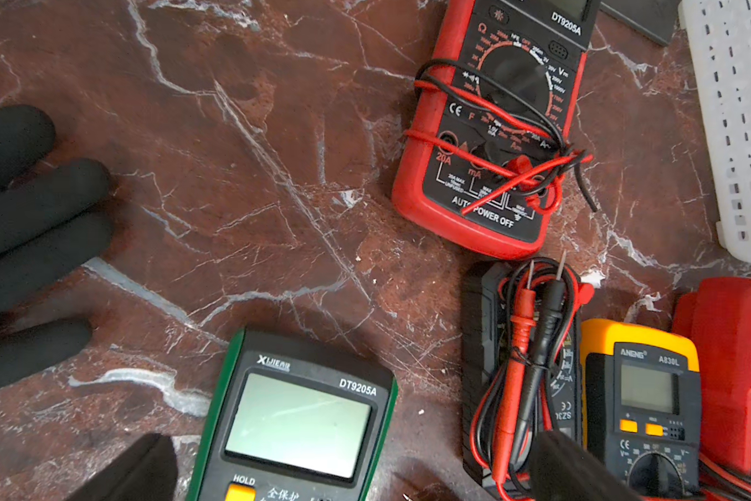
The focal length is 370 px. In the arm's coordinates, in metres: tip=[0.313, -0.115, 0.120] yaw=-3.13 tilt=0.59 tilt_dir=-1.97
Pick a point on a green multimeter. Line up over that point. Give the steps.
Green multimeter: pixel (304, 400)
Going straight down, the gripper lands at: (305, 367)
Gap right in the image ≈ 0.000 m
Gap up in the image ≈ -0.014 m
Image right, in the arm's axes = (cos(yaw), sin(yaw)) = (cos(-3.13), sin(-3.13)) = (-1.000, -0.012)
Image up, in the arm's axes = (-sin(yaw), cos(yaw)) = (0.012, -1.000)
Move = gap right × image right + gap up × image up = 0.000 × (-1.000, -0.012) + (-0.014) × (0.012, -1.000) = (0.000, 0.014) m
Goal = tip + move = (0.313, -0.115) + (0.000, 0.014) = (0.313, -0.101) m
Length of the move = √(0.000² + 0.014²) = 0.014 m
Lined up before moving (within 0.02 m)? 0.014 < 0.02, so yes
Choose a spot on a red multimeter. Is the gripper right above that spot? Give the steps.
Red multimeter: pixel (488, 157)
Going straight down, the gripper lands at: (305, 367)
Gap right in the image ≈ 0.086 m
Gap up in the image ≈ 0.094 m
Image right, in the arm's axes = (cos(yaw), sin(yaw)) = (cos(-3.13), sin(-3.13)) = (-1.000, -0.012)
Image up, in the arm's axes = (-sin(yaw), cos(yaw)) = (0.012, -1.000)
Move = gap right × image right + gap up × image up = 0.086 × (-1.000, -0.012) + 0.094 × (0.012, -1.000) = (-0.085, -0.095) m
Goal = tip + move = (0.313, -0.115) + (-0.085, -0.095) = (0.228, -0.210) m
Length of the move = √((-0.085)² + (-0.095)²) = 0.127 m
Lined up (within 0.02 m)? 0.127 ≥ 0.02, so no
